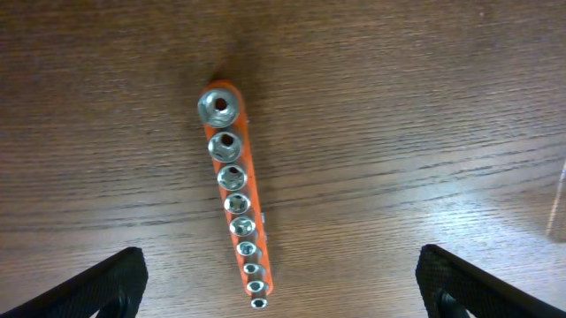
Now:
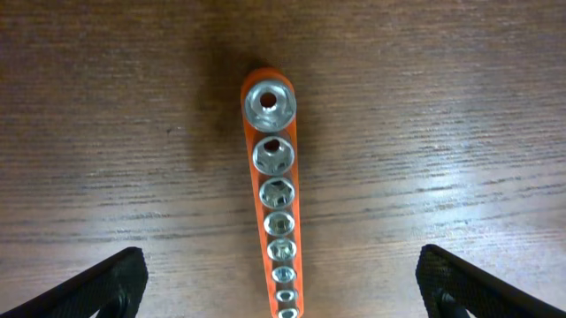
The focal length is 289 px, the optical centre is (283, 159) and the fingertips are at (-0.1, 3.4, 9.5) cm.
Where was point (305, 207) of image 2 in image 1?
[264, 194]
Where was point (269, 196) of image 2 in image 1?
[227, 181]
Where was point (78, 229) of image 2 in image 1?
[81, 218]
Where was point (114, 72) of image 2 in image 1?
[104, 89]
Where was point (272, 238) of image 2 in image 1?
[234, 216]
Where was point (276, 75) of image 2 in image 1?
[226, 85]
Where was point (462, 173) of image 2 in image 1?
[399, 159]
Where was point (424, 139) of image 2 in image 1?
[360, 131]
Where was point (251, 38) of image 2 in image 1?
[207, 57]
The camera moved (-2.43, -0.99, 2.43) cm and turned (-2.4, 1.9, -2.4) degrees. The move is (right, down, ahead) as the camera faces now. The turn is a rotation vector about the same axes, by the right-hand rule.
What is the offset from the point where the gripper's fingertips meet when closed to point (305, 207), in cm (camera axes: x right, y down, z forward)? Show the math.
Same point in image 1: (264, 194)
Lens distortion: small
Corrected for the turn = (264, 194) rotated by (2.4, -1.9, 2.4) degrees = (253, 181)
Parallax in x = 253 − 305 = -52 px
Pixels from centre = 253 − 283 = -30 px
Depth = (focal length × move right − pixels from centre × move ahead) ÷ parallax = (289 × (-2.43) − (-30) × 2.43) ÷ (-52) = (-702.27 − (-72.9)) ÷ (-52) = -629.37 ÷ (-52) = 12.1 cm
Right of the camera = (x − centre x) × depth ÷ focal length = (305 − 283) × 12.1 ÷ 289 = 0.9 cm
Down from the camera = (y − centre y) × depth ÷ focal length = (207 − 159) × 12.1 ÷ 289 = 2.0 cm
From the fingertips = (right, down, depth) − fingertips = (0.9, 2.0, 12.1) − (-0.1, 3.4, 9.5) = (1.0, -1.4, 2.6) cm
Between the fingers? no
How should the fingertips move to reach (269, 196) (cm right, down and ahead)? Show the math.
Same point in image 1: (227, 181)
Lens distortion: small
Corrected for the turn = (227, 181) rotated by (2.4, -1.9, 2.4) degrees = (216, 166)
Parallax in x = 216 − 269 = -53 px
Pixels from centre = 216 − 283 = -67 px
Depth = (focal length × move right − pixels from centre × move ahead) ÷ parallax = (289 × (-2.43) − (-67) × 2.43) ÷ (-53) = (-702.27 − (-162.81)) ÷ (-53) = -539.46 ÷ (-53) = 10.2 cm
Right of the camera = (x − centre x) × depth ÷ focal length = (269 − 283) × 10.2 ÷ 289 = -0.5 cm
Down from the camera = (y − centre y) × depth ÷ focal length = (196 − 159) × 10.2 ÷ 289 = 1.3 cm
From the fingertips = (right, down, depth) − fingertips = (-0.5, 1.3, 10.2) − (-0.1, 3.4, 9.5) = (-0.4, -2.1, 0.7) cm
Between the fingers? no
